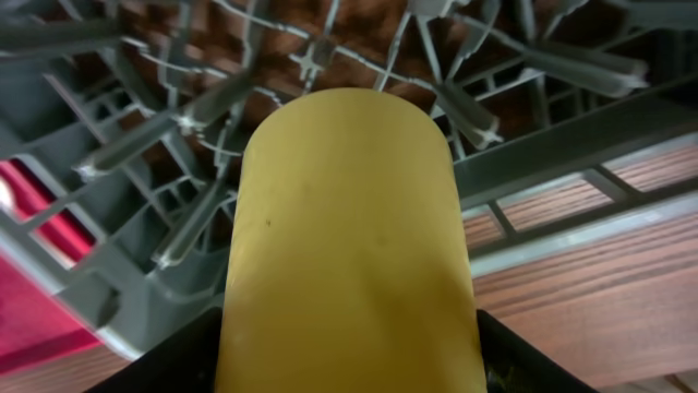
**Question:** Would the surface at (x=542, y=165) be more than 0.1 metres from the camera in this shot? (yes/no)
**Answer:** yes

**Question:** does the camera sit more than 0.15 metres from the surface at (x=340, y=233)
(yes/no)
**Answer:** no

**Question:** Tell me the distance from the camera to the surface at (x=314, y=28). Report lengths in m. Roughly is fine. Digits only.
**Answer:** 0.20

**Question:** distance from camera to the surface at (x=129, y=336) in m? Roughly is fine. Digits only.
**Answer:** 0.20

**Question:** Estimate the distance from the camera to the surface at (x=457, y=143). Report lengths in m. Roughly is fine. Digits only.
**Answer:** 0.22

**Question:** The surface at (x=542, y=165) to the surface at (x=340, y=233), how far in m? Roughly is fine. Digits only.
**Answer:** 0.16

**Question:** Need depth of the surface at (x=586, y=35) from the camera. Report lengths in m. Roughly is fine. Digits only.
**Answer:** 0.20

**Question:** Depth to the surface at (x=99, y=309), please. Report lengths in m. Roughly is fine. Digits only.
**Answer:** 0.19

